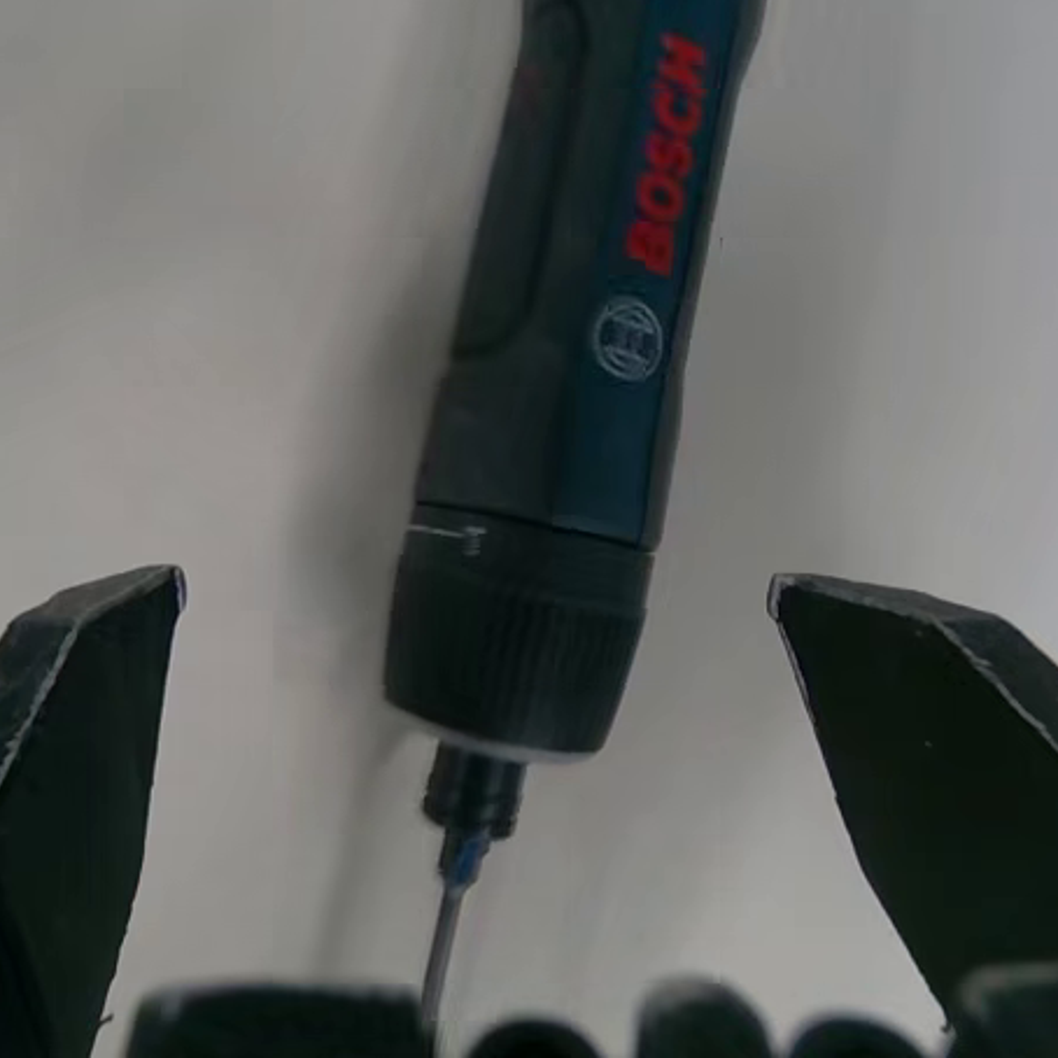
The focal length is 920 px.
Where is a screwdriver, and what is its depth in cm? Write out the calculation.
Pixel: (588, 360)
Endpoints: (422, 453), (664, 504)
Span in pixels = sqrt((664 - 422)^2 + (504 - 453)^2) = 247 px
Actual span ≈ 3.3 cm
Depth = focal length * actual span / span in pixels = 920 * 3.3 / 247 = 12.3 cm
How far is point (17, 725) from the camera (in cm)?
6.5
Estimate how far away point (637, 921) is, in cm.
13.0
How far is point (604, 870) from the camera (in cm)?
13.2
